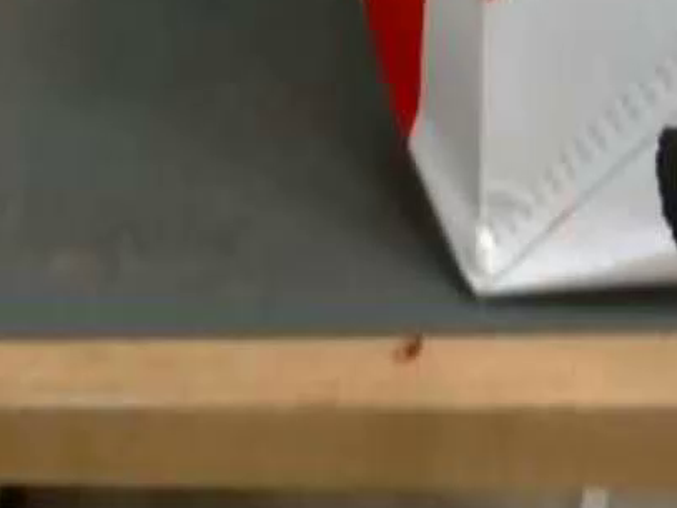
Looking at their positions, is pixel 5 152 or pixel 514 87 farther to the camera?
pixel 5 152

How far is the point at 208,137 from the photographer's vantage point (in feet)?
1.12

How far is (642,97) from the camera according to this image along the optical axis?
0.788ft

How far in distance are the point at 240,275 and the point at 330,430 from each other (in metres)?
0.05

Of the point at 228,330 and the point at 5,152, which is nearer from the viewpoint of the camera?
the point at 228,330

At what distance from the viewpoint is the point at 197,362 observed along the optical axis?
10.15 inches

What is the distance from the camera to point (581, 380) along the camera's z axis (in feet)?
0.84

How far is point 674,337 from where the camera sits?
263 mm

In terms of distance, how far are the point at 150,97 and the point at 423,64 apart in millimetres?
158

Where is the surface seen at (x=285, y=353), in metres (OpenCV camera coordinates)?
(-0.017, 0.023, 0.259)

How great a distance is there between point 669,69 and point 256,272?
0.452 ft

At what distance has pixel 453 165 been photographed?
26.0 centimetres

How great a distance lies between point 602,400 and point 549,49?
3.14 inches

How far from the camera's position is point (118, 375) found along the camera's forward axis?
25.5 cm

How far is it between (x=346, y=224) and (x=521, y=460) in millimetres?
87

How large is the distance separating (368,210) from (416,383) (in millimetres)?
68

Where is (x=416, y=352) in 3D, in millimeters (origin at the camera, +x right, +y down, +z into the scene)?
(24, 22, 261)

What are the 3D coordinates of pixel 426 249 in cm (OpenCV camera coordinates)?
(3.0, -0.2, 29.1)

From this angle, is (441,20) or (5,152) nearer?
(441,20)

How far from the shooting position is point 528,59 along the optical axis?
0.24 meters

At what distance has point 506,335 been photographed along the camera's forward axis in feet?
0.87
